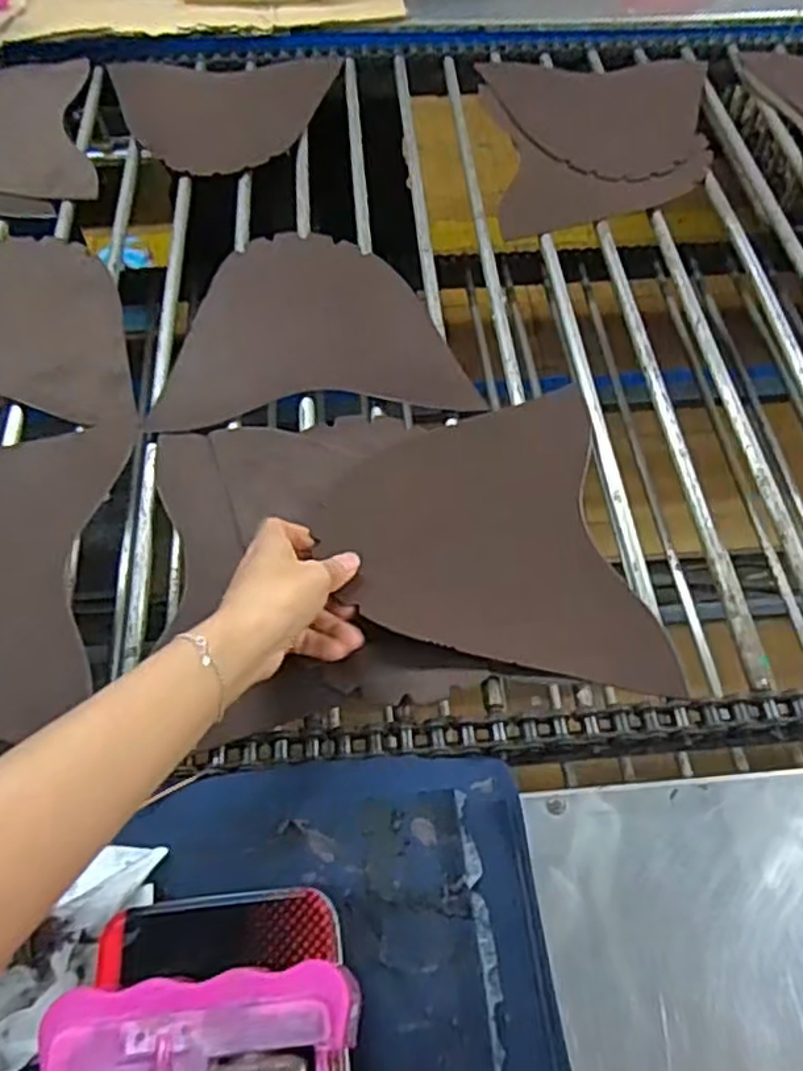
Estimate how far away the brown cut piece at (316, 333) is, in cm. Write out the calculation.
Edge pixels: (146, 428), (485, 404)
Real size ≈ 29.1 cm
Apparent size = √((485 − 146)² + (428 − 404)²) = 340 px
Focal length ≈ 790 px
Distance = focal length × real size / apparent size = 790 × 29.1 / 340 = 67.6 cm
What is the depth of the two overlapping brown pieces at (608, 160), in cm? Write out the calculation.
Edge pixels: (482, 102), (701, 102)
Real size ≈ 23.4 cm
Apparent size = 701 − 482 = 219 px
Distance = focal length × real size / apparent size = 790 × 23.4 / 219 = 84.4 cm
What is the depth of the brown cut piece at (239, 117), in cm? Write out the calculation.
Edge pixels: (109, 75), (340, 68)
Real size ≈ 24.9 cm
Apparent size = √((340 − 109)² + (75 − 68)²) = 231 px
Distance = focal length × real size / apparent size = 790 × 24.9 / 231 = 85.2 cm
